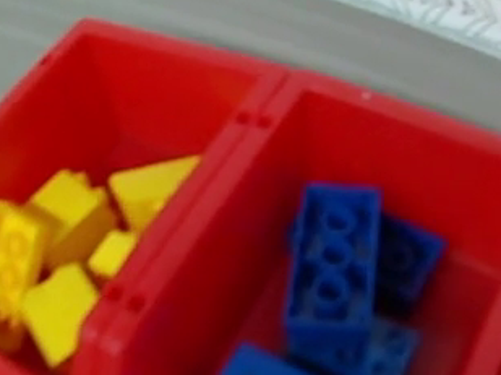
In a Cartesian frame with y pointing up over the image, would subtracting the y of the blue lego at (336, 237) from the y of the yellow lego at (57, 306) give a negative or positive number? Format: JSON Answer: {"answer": "negative"}
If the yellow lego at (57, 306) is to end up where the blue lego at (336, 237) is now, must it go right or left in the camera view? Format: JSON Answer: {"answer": "right"}
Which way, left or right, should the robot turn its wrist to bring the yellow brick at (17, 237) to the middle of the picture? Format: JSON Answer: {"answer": "left"}
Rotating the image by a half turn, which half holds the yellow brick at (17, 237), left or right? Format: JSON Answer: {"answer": "right"}
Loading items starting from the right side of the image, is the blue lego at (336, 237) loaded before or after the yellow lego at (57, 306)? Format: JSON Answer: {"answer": "before"}
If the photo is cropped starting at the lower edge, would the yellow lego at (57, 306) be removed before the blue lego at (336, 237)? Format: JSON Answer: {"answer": "yes"}
